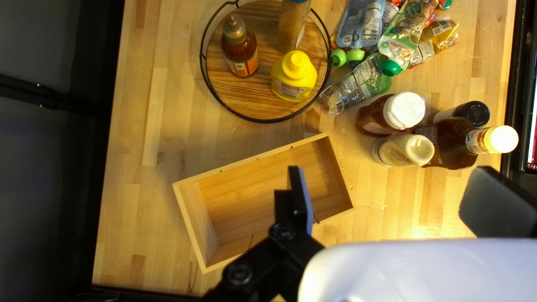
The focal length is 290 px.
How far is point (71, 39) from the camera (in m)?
0.675
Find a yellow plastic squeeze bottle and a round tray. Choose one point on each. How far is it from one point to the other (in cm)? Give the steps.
Yellow plastic squeeze bottle: pixel (293, 73), depth ~ 41.2 cm
Round tray: pixel (243, 93), depth ~ 55.2 cm
Gap in the image plane ~ 8.2 cm
Depth gap = 55.2 - 41.2 = 14.0 cm
Straight-line distance = sqrt(gap in the image plane**2 + depth gap**2) = sqrt(8.2**2 + 14.0**2) = 16.2 cm
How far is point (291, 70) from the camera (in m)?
0.411
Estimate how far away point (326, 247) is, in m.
0.563
